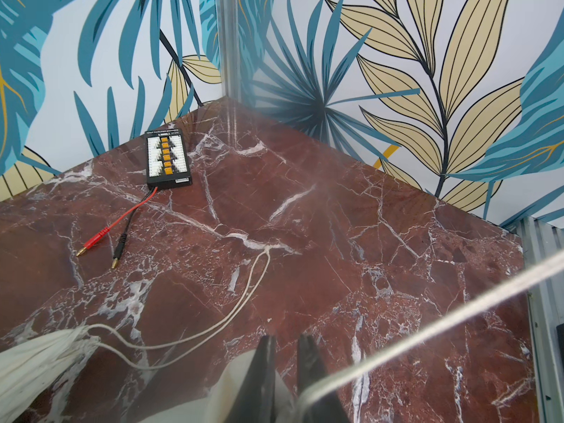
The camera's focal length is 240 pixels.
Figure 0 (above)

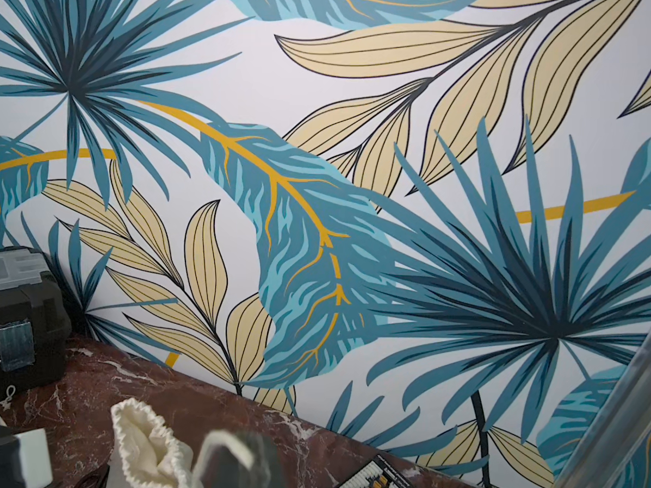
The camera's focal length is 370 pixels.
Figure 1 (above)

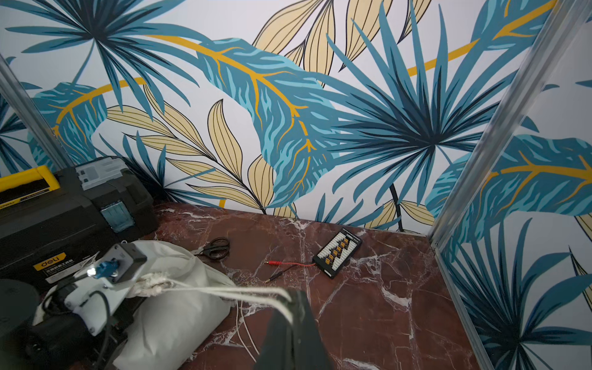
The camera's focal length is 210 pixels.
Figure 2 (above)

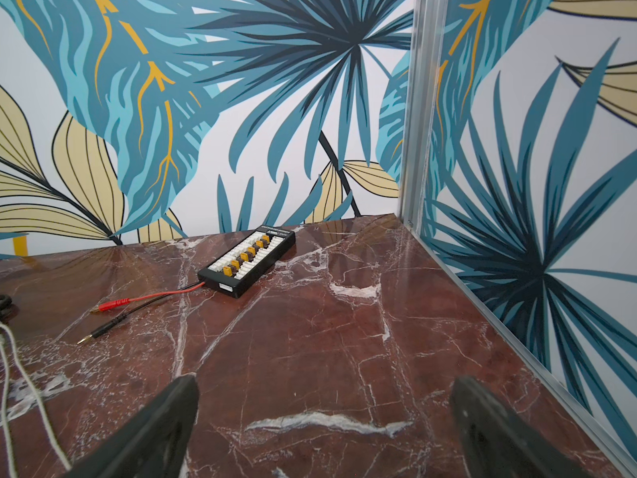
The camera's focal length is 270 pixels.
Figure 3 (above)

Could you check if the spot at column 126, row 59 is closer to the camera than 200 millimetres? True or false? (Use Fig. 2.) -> False.
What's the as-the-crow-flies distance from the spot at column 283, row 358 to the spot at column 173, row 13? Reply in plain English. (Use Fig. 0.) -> The spot at column 283, row 358 and the spot at column 173, row 13 sit about 632 millimetres from each other.
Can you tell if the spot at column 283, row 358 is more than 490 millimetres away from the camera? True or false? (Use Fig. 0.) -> False.
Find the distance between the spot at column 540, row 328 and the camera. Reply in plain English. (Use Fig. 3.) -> The picture puts the spot at column 540, row 328 at a depth of 304 millimetres.
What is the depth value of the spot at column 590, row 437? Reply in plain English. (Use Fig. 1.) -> The spot at column 590, row 437 sits 641 millimetres from the camera.
